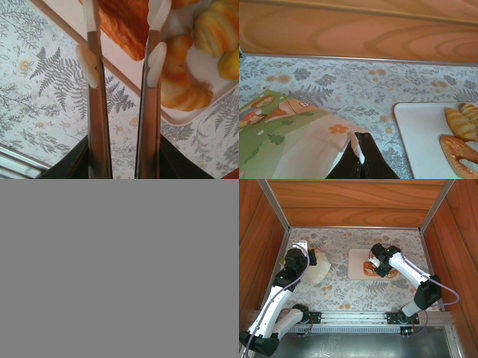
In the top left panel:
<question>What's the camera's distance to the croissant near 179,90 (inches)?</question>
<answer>7.2 inches</answer>
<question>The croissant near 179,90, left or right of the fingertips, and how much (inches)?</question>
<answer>2.9 inches to the right</answer>
